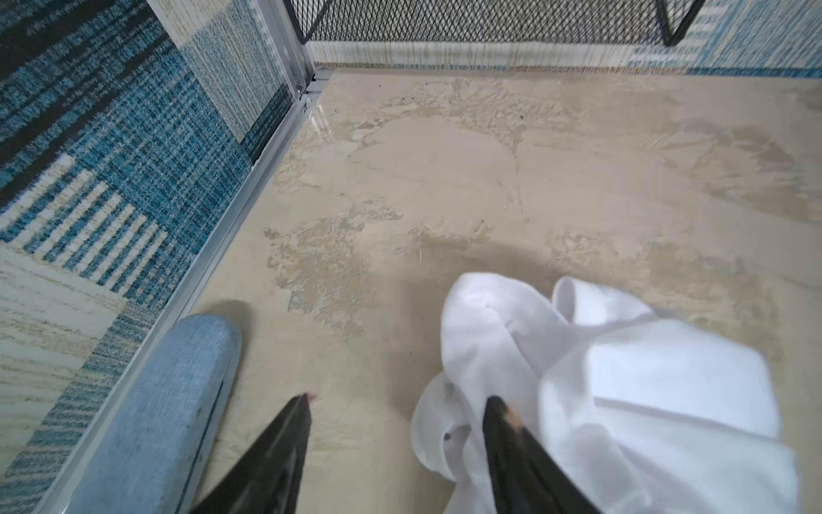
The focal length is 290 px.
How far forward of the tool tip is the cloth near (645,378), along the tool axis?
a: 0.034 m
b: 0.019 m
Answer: b
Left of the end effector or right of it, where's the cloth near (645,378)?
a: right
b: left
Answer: a
